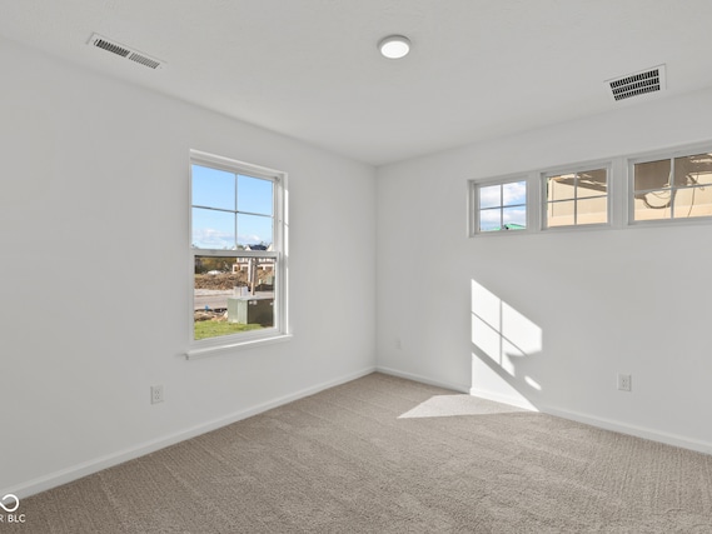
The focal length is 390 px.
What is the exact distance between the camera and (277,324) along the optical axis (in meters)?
3.77

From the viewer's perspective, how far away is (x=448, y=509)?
2098mm

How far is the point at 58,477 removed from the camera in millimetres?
2336

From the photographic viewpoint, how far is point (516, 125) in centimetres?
342

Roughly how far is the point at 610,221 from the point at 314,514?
306 cm

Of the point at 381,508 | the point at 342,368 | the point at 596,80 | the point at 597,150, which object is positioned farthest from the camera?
the point at 342,368

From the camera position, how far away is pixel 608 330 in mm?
3090

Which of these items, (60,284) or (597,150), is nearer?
(60,284)

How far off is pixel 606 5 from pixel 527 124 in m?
1.55

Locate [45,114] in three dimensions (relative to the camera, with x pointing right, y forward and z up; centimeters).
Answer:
(-185, 233, 91)

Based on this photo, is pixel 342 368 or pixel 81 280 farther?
pixel 342 368

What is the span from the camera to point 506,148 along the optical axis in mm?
3683

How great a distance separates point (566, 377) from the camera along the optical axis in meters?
3.30

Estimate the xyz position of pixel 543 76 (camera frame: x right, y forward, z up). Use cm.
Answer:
(125, 255, 126)

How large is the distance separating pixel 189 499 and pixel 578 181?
3.73 metres

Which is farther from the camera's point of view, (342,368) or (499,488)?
(342,368)

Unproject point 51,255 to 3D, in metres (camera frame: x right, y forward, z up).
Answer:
(-1.83, 2.35, 0.07)

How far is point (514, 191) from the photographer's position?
3732 millimetres

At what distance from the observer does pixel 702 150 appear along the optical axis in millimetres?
2808

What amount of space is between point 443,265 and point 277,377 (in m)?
2.06

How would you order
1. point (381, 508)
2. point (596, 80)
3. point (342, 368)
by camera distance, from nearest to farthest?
point (381, 508) < point (596, 80) < point (342, 368)

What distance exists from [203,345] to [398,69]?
2.51 meters

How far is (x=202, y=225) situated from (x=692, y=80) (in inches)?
145
